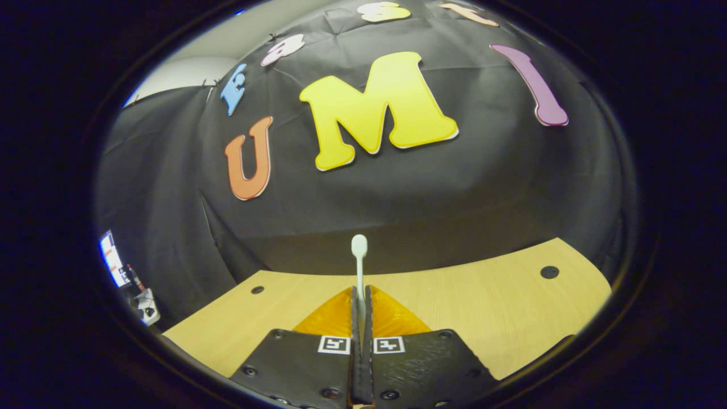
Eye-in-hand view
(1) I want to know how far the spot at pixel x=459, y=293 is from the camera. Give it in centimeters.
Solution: It's 31 cm away.
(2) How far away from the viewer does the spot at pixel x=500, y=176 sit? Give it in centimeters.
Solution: 31 cm from the camera.
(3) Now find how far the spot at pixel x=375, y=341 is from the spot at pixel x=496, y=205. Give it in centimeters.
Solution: Best guess: 40 cm.
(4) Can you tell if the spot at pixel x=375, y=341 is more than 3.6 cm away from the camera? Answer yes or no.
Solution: Yes
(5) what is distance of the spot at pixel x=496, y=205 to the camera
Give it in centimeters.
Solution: I'd say 33 cm.
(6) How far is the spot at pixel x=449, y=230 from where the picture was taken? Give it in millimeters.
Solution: It's 390 mm away.
